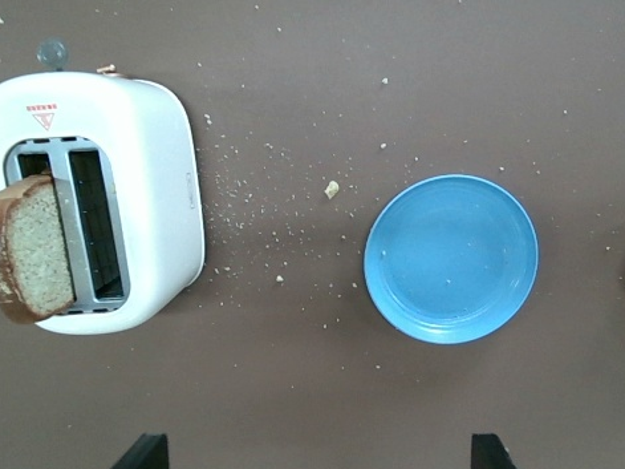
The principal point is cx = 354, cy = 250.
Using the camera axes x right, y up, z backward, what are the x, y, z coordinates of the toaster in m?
-0.197, 0.093, -0.410
